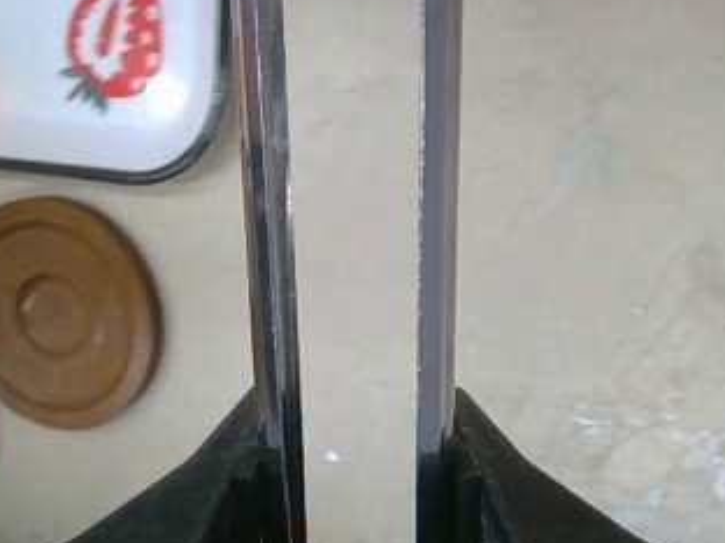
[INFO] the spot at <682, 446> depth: 34.6 cm
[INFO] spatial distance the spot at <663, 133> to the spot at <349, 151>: 11.9 cm
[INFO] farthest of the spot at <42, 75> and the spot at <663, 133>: the spot at <42, 75>
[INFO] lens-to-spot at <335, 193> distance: 37.2 cm
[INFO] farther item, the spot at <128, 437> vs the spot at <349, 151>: the spot at <128, 437>
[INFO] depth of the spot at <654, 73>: 32.4 cm
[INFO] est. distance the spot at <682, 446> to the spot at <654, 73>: 14.0 cm
